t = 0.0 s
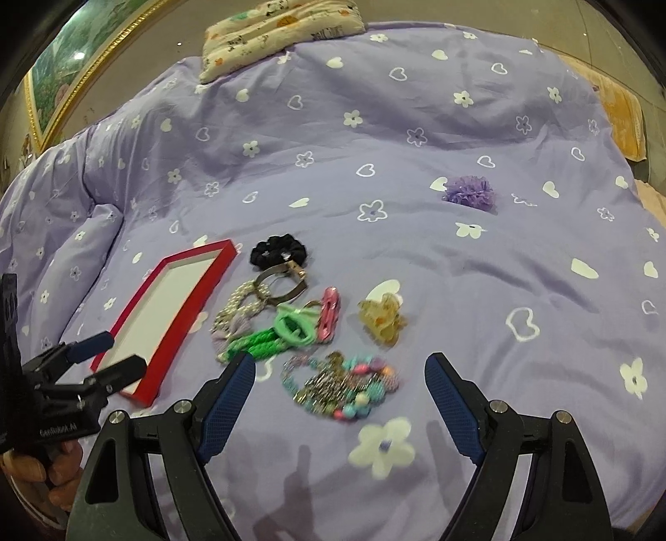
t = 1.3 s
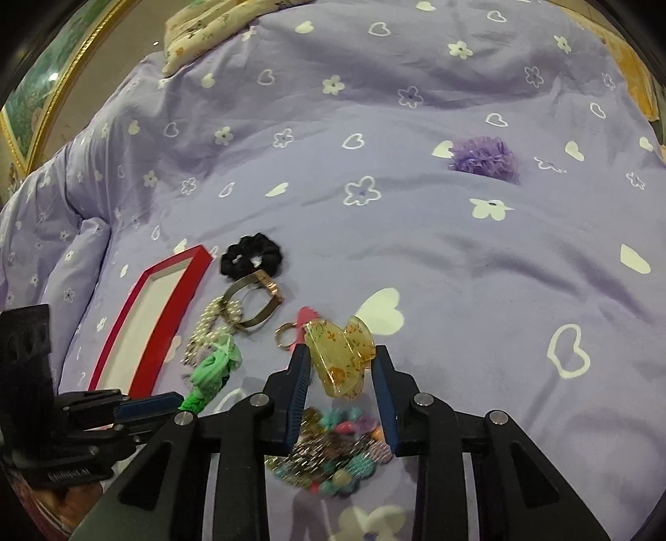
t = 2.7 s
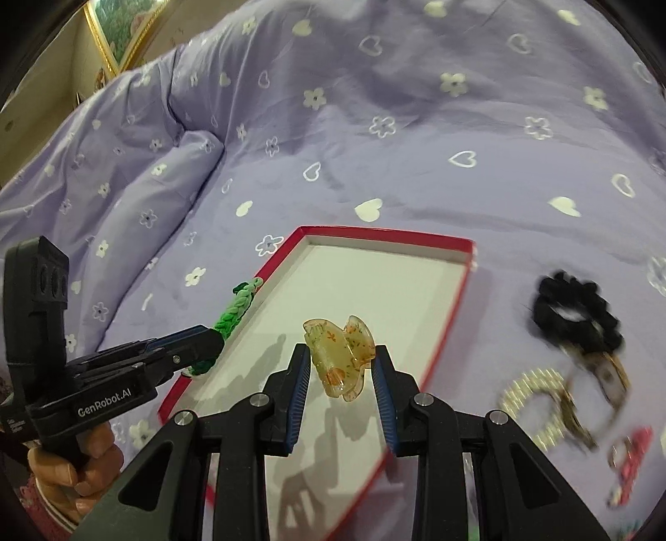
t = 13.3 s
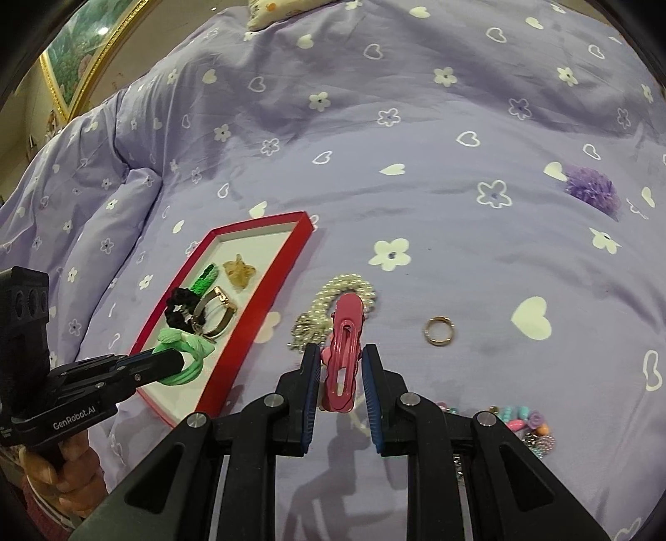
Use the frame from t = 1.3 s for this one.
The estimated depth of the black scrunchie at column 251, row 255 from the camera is 26.4 centimetres.
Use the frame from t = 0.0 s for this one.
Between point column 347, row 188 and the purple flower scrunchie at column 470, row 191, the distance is 21.0 centimetres.
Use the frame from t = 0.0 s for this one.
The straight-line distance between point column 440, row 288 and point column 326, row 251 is 15.4 centimetres.
